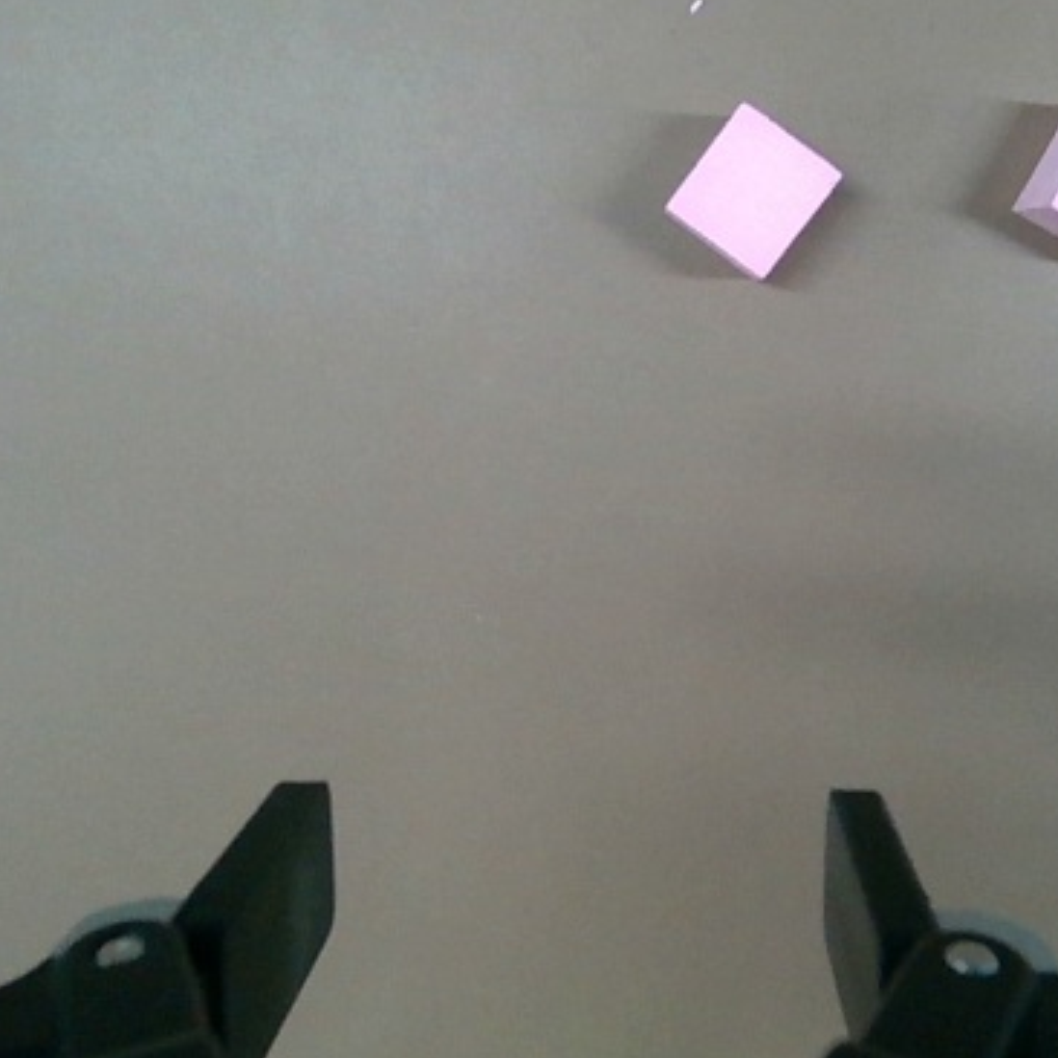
Edge to edge, the pink block at pixel (758, 186) spans 5.8 centimeters.
